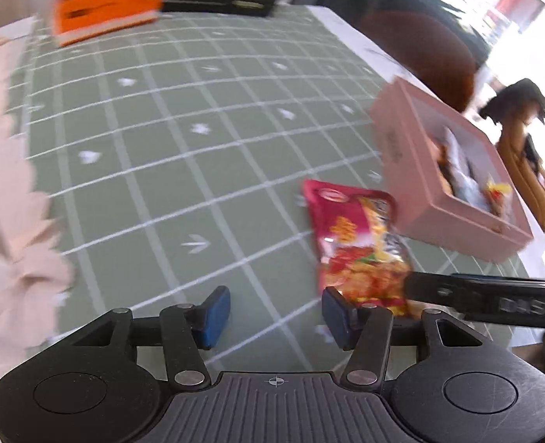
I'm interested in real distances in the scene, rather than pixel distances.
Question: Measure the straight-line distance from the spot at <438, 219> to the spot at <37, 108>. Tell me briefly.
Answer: Just about 38.6 cm.

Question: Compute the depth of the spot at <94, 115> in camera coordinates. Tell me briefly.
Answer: About 21.3 cm.

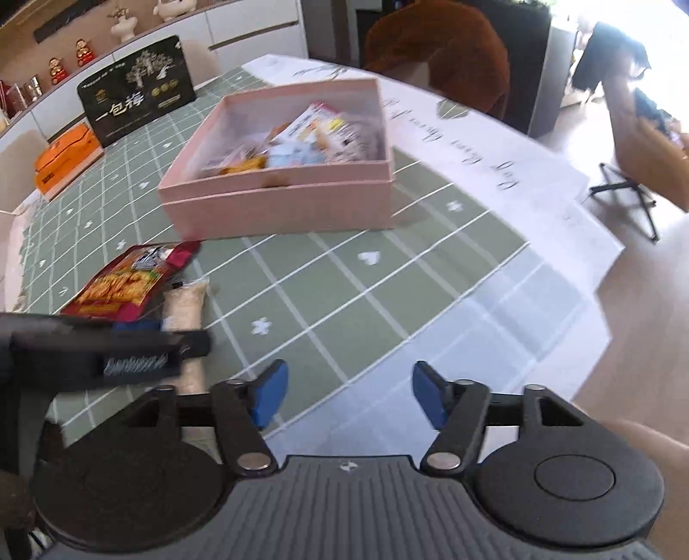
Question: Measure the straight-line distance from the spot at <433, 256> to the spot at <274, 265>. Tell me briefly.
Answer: Just about 12.7 cm.

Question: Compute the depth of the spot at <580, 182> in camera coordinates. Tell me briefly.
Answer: About 26.5 cm.

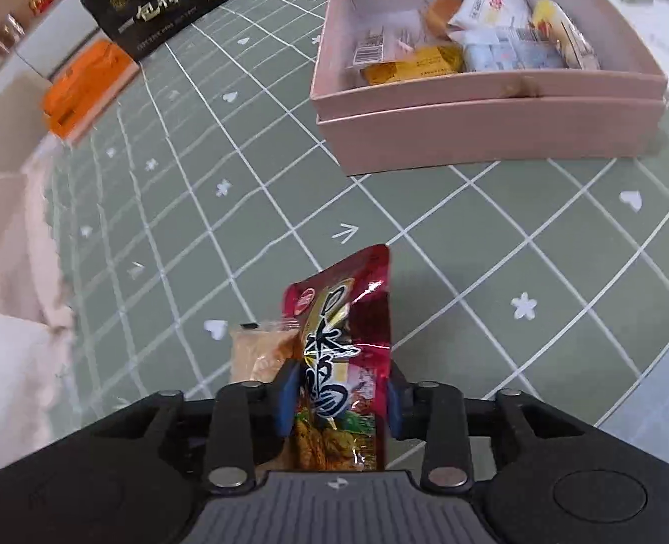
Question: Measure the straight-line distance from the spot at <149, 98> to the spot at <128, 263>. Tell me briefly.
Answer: Just about 23.1 cm.

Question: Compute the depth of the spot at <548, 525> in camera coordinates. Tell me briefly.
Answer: About 4.0 cm.

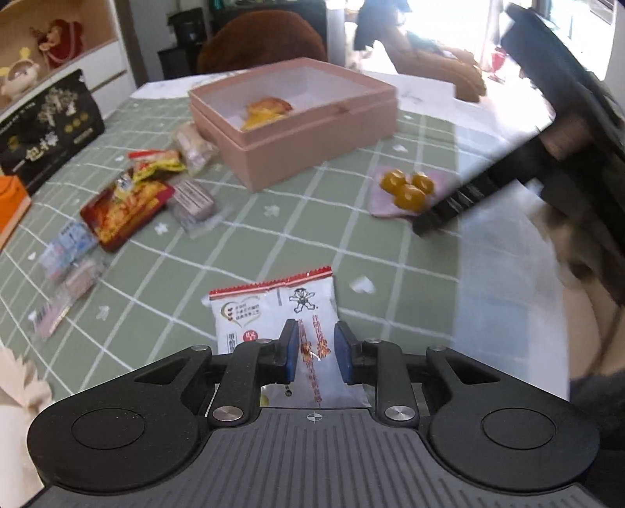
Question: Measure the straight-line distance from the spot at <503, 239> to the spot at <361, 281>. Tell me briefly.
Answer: Just about 14.5 cm.

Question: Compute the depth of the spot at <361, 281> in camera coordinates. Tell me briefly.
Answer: About 20.8 cm.

